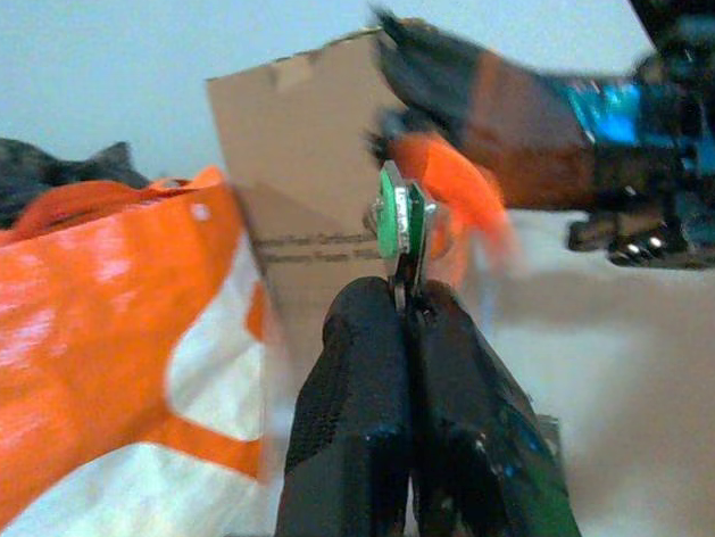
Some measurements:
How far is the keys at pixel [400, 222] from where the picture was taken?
9 cm
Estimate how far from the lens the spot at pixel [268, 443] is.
35 cm
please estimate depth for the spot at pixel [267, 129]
37 cm
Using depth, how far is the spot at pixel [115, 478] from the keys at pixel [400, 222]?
24 cm
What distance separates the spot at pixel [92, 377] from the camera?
24 cm
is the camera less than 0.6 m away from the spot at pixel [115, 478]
yes
